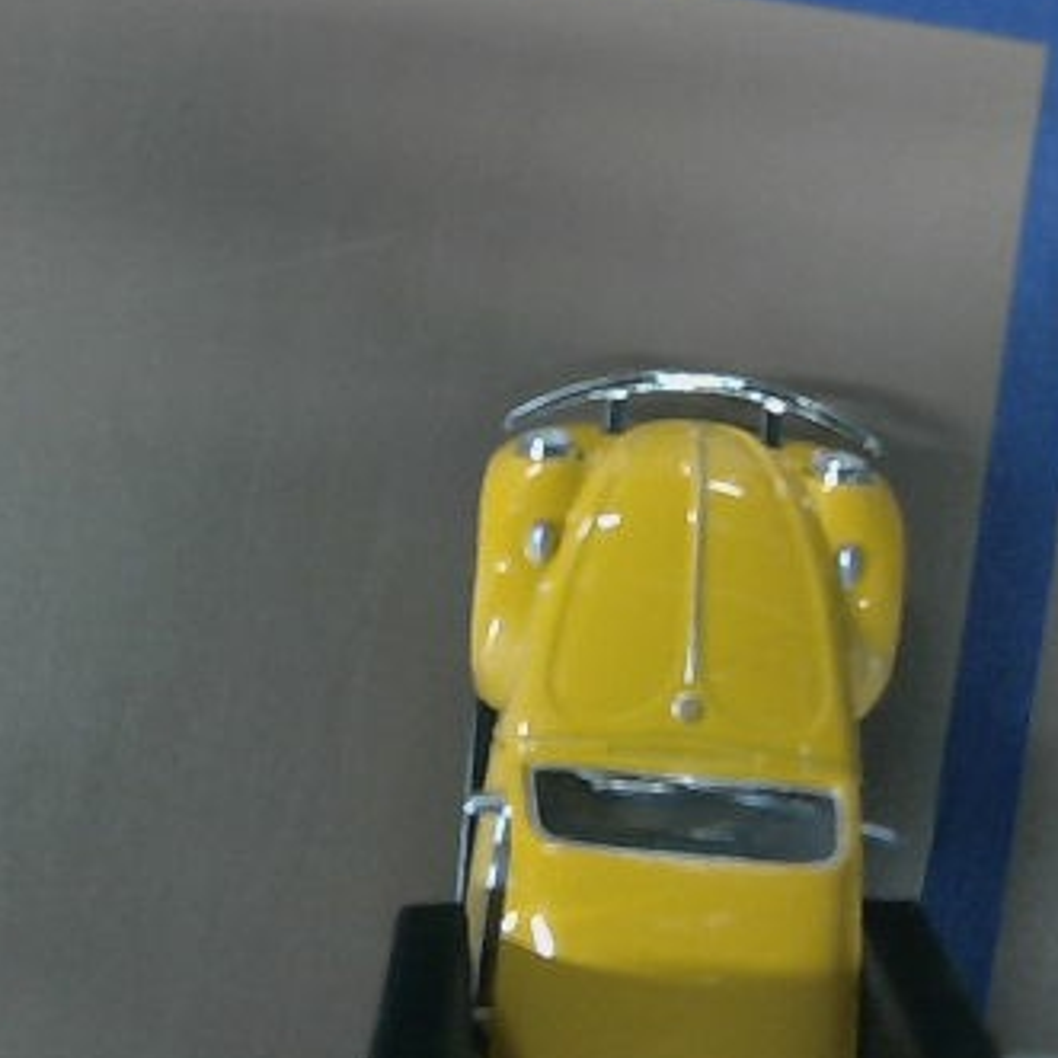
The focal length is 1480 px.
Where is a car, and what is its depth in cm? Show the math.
Pixel: (682, 759)
Edge pixels: (467, 799), (860, 814)
Size in the image = sqrt((860 - 467)^2 + (814 - 799)^2) = 393 px
Actual size: about 3.9 cm
Depth = focal length * actual size / size in the image = 1480 * 3.9 / 393 = 14.7 cm
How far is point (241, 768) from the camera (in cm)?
19.2
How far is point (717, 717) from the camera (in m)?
0.146
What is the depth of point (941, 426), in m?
0.195
